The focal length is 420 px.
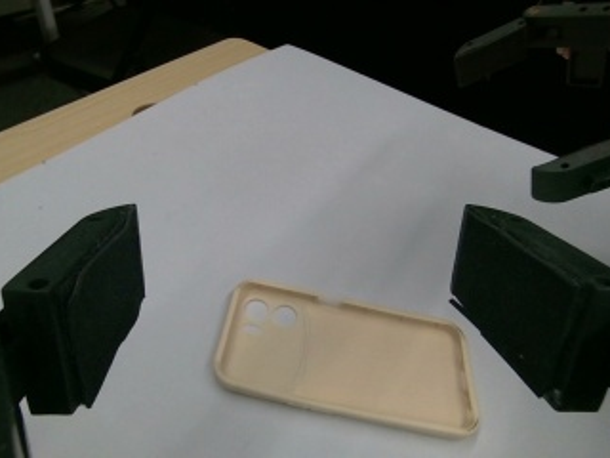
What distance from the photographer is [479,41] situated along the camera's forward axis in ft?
0.806

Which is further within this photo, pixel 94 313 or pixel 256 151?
pixel 256 151

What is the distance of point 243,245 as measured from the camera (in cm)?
33.7

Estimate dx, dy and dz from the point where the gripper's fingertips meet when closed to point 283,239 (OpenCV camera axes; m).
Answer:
(-0.020, 0.007, 0.237)

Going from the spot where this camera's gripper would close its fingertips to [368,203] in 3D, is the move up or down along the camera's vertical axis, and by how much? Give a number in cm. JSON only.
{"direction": "up", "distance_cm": 2.7}

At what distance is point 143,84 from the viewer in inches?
20.20

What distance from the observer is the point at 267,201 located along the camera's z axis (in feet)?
1.236

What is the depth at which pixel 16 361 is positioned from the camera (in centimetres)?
6.5

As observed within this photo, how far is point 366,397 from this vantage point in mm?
269

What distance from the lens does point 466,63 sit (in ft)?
0.821

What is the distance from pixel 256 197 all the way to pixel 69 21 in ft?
6.323

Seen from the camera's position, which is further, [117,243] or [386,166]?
[386,166]

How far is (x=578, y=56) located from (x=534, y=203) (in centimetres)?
22.9

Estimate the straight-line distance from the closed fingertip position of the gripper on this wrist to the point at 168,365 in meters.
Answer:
0.191

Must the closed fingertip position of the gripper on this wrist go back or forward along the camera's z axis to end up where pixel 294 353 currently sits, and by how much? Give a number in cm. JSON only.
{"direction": "forward", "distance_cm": 16.9}

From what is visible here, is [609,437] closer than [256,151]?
Yes

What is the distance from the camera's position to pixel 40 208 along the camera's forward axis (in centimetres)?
32.4

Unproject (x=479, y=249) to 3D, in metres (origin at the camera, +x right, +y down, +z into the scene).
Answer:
(0.039, 0.004, 0.095)

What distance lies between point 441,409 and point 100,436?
209 mm

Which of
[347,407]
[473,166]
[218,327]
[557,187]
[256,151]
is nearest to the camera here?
[557,187]

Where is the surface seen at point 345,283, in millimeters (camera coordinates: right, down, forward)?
(31, 43, 329)

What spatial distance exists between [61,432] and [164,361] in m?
0.067

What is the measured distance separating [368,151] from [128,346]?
31.2cm

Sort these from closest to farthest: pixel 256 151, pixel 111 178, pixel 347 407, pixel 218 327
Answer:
1. pixel 347 407
2. pixel 218 327
3. pixel 111 178
4. pixel 256 151

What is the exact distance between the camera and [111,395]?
0.785ft

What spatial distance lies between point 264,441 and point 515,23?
0.915 feet

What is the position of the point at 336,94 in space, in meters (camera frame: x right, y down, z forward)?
(0.039, -0.171, 0.530)
